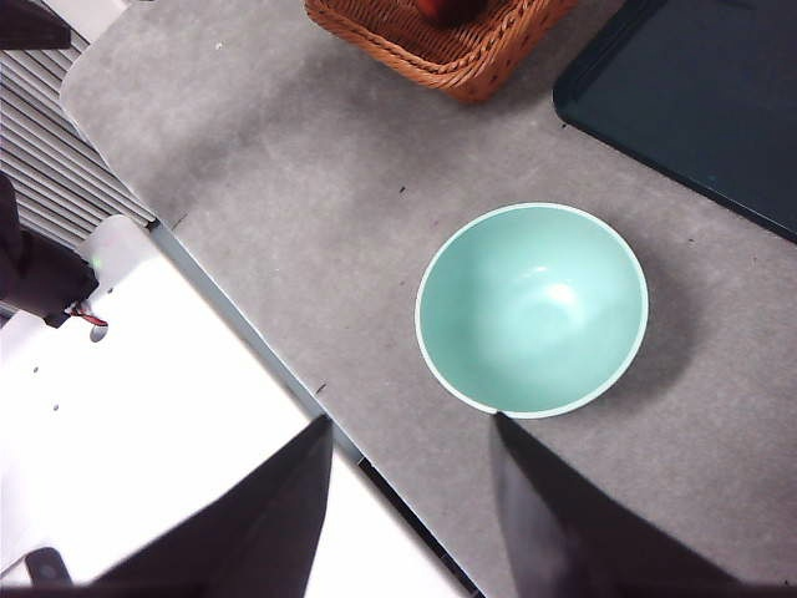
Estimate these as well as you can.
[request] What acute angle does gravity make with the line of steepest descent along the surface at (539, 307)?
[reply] 84 degrees
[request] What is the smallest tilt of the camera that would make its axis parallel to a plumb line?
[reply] 31 degrees
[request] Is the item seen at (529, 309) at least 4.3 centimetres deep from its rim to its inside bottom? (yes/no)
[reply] Yes
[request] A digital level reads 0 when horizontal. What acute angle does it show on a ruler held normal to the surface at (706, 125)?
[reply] 89 degrees
